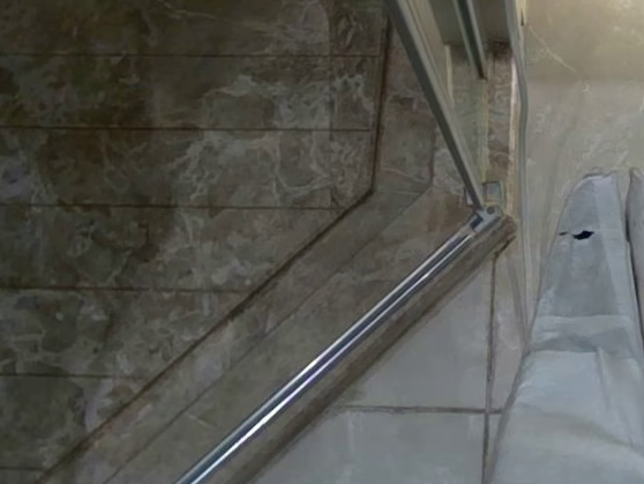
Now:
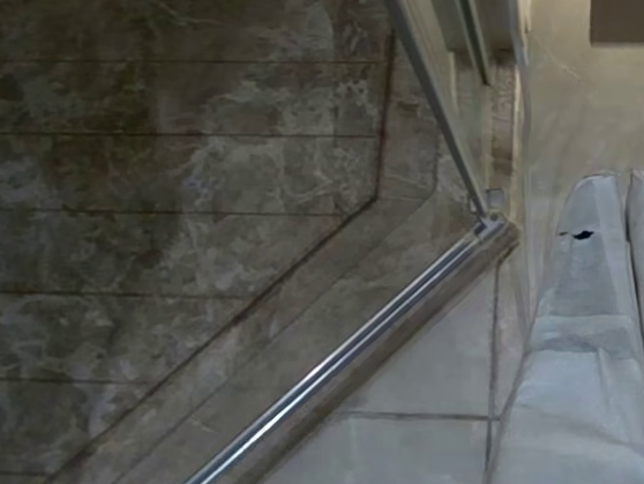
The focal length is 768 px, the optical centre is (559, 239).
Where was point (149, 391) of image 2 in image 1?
[145, 385]
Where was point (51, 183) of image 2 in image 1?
[46, 177]
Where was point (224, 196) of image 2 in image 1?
[220, 191]
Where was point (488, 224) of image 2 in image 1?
[485, 217]
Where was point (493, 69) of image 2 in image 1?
[489, 63]
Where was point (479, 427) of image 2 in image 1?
[476, 421]
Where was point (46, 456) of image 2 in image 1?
[43, 451]
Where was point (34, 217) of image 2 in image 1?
[29, 212]
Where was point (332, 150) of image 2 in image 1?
[329, 144]
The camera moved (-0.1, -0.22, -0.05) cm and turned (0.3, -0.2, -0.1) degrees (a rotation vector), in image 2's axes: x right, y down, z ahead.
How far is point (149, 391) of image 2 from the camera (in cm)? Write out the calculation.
Same point in image 1: (145, 385)
Lens distortion: small
Without the rotation = (145, 385) rotated by (-0.3, 0.2, 0.1) degrees = (148, 388)
Shift in y = 388 - 391 = -3 px, too small to triangulate
Depth by eye ≈ 66.0 cm
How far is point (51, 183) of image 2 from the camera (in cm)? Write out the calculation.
Same point in image 1: (46, 177)
Lens distortion: small
Without the rotation = (46, 177) rotated by (-0.3, 0.2, 0.1) degrees = (50, 180)
Shift in y = 180 - 183 = -3 px, too small to triangulate
Depth by eye ≈ 71.1 cm
